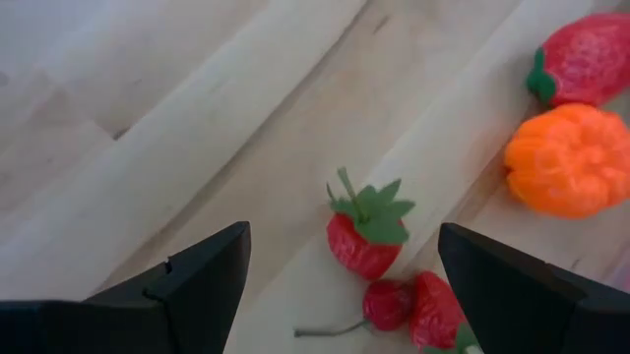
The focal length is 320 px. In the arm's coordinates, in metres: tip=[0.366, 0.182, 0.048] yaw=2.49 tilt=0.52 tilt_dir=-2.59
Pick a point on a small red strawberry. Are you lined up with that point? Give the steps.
Small red strawberry: at (366, 236)
Spot straight below the gripper: (332, 233)
Gap right in the picture ≈ 0.012 m
Gap up in the picture ≈ -0.001 m
Picture right, in the arm's axes = (cos(yaw), sin(yaw)) = (cos(2.49), sin(2.49)) = (-0.795, 0.606)
Picture up, in the arm's axes = (-sin(yaw), cos(yaw)) = (-0.606, -0.795)
Move = gap right · picture right + gap up · picture up = 0.012 · (-0.795, 0.606) + (-0.001) · (-0.606, -0.795) = (-0.009, 0.008) m
Goal = tip + move = (0.366, 0.182) + (-0.009, 0.008) = (0.357, 0.190) m
Length of the move = √((-0.009)² + 0.008²) = 0.012 m
Lined up (within 0.02 m)? 0.012 < 0.02, so yes
